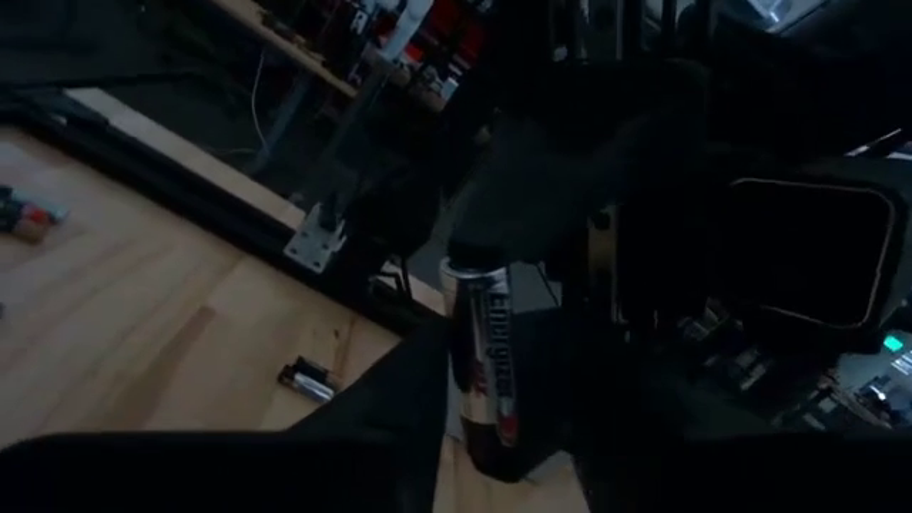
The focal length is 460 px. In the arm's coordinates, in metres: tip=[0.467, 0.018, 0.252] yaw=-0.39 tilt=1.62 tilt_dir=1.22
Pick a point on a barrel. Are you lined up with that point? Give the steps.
Barrel: pixel (482, 335)
Spot straight below the gripper: below the image
Offset right in the image ~ -0.009 m
Offset up in the image ~ -0.015 m (measured in the arm's xy plane; from this camera angle, the point appears above the landing spot)
Image right, in the arm's axes = (cos(yaw), sin(yaw)) = (cos(-0.39), sin(-0.39)) = (0.925, -0.380)
Image up, in the arm's axes = (-sin(yaw), cos(yaw)) = (0.380, 0.925)
Move = offset right * image right + offset up * image up = -0.009 * (0.925, -0.380) + (-0.015) * (0.380, 0.925) = (-0.014, -0.010) m
Target = tip + move = (0.467, 0.018) + (-0.014, -0.010) = (0.453, 0.008) m
Distance to move = sqrt((-0.014)**2 + (-0.010)**2) = 0.017 m
Lined up (within 0.02 m)? 0.017 < 0.02, so yes
